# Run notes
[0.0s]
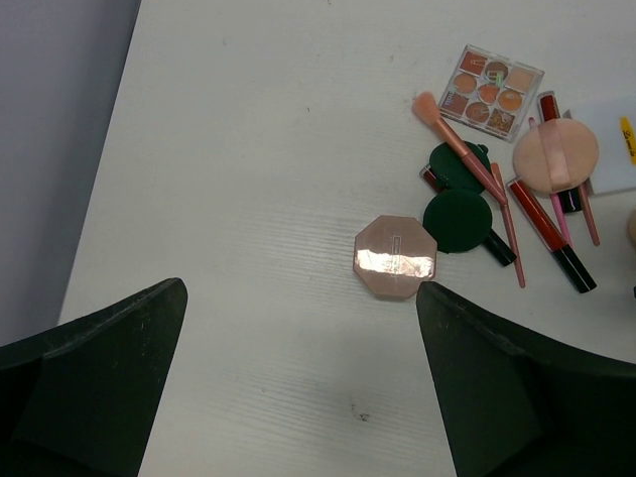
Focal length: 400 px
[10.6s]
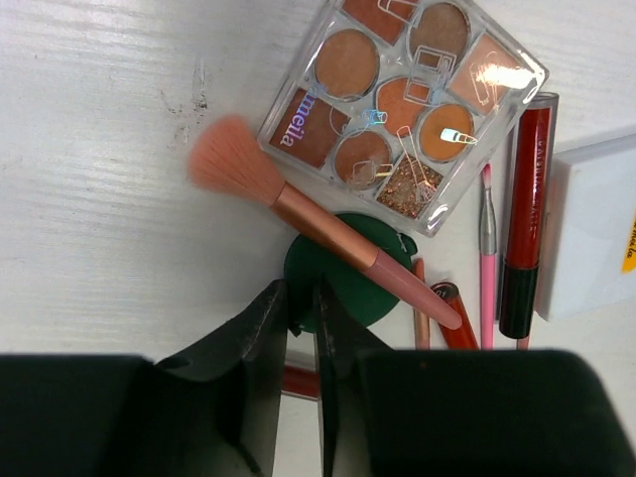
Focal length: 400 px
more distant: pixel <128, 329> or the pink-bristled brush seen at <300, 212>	Pixel <128, 329>
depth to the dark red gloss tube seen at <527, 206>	14.6 cm
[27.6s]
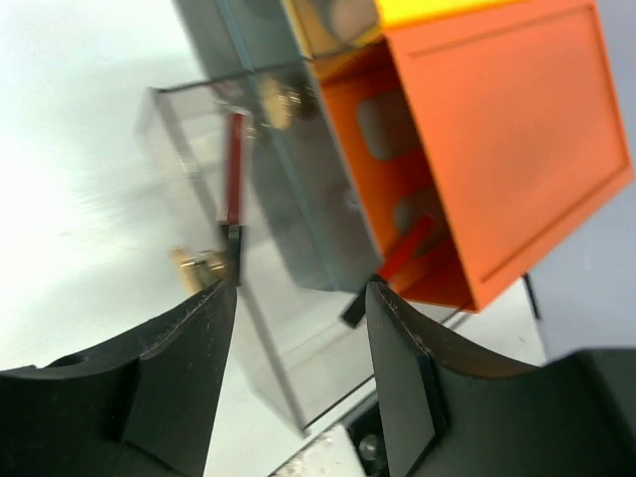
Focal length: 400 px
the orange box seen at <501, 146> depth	24.6 cm
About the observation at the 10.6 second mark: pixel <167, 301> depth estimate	13.9 cm
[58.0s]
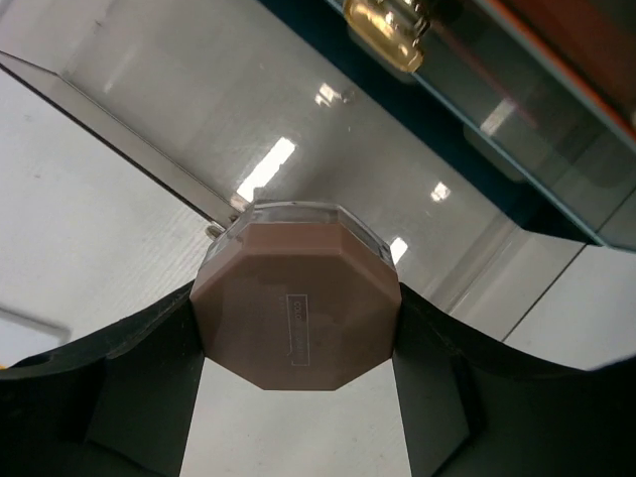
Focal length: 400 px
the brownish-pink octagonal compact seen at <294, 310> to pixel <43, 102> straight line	25.9 cm
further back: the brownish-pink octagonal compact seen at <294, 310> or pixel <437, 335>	The brownish-pink octagonal compact seen at <294, 310>
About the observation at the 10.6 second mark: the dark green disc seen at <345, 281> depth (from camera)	14.1 cm
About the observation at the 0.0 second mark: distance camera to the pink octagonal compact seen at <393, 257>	30.3 cm
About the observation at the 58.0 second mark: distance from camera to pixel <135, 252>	28.1 cm
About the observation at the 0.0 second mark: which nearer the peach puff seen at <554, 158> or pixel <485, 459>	Pixel <485, 459>
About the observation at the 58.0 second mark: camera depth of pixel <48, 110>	26.5 cm
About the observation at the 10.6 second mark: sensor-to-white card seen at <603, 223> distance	15.6 cm
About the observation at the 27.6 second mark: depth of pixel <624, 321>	55.3 cm
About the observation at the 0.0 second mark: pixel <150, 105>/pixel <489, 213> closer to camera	Pixel <489, 213>
